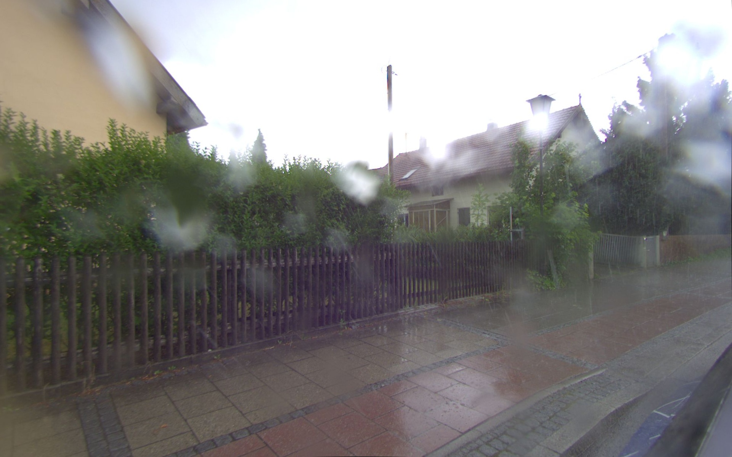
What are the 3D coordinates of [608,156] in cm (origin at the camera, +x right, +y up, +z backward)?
(903, 238, -1380)

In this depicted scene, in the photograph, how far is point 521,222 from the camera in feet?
28.6

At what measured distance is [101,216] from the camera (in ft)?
11.9

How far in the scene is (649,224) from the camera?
13.4 meters

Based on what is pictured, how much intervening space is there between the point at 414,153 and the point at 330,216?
23386 mm

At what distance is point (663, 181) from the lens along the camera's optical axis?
12.9m

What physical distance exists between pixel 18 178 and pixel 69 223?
0.54 m

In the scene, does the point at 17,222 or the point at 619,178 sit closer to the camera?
the point at 17,222

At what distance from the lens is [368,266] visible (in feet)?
17.6

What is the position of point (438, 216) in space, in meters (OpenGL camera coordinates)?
(4.09, 0.41, -20.02)

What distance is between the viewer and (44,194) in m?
3.12

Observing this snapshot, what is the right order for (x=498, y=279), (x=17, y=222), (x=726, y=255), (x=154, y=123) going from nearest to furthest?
(x=17, y=222) < (x=498, y=279) < (x=154, y=123) < (x=726, y=255)

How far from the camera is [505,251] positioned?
25.5 ft

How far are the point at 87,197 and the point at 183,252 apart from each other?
0.95 m

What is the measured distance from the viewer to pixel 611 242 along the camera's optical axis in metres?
14.7

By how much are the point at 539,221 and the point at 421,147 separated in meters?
20.3

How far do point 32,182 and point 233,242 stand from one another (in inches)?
71.4

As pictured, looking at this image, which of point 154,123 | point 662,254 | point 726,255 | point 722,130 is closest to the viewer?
point 154,123

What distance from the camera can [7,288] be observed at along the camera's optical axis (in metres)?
3.07

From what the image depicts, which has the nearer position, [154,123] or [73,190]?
[73,190]

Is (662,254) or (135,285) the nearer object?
(135,285)

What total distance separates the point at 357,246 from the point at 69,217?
10.3ft

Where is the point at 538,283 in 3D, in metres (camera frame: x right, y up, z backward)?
(3.84, -1.23, -8.22)
